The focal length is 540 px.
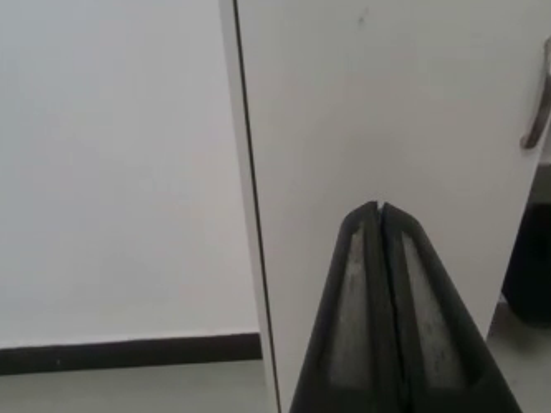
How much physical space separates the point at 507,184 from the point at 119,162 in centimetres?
56.9

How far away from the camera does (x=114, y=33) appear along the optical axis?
2.418 ft

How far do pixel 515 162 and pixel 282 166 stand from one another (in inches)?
8.50

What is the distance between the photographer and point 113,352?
108.7 cm

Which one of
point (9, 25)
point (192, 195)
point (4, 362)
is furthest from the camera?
point (4, 362)

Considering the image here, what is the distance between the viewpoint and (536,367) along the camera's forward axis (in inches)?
34.66

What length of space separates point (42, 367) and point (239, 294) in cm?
43.2

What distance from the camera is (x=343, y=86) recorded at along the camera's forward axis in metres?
0.43

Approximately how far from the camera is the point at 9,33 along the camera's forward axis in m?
0.74

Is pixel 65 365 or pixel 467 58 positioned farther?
pixel 65 365

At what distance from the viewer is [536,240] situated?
2.512ft

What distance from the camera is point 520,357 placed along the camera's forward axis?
89.9 centimetres

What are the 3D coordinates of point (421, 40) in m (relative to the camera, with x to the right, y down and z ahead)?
(0.112, -0.127, 0.414)

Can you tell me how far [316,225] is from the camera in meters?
0.51

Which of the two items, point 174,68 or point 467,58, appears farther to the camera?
point 174,68

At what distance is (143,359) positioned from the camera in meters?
1.10

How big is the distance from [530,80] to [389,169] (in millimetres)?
138

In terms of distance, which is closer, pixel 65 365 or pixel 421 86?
pixel 421 86

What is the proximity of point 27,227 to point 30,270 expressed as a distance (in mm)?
97

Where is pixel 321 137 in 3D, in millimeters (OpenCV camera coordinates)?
(40, -57, 459)

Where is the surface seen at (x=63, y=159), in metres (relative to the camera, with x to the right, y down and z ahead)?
(-0.308, -0.068, 0.845)

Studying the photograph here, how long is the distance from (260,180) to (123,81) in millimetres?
380

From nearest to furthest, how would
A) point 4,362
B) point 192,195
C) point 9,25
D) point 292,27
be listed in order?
point 292,27 → point 9,25 → point 192,195 → point 4,362
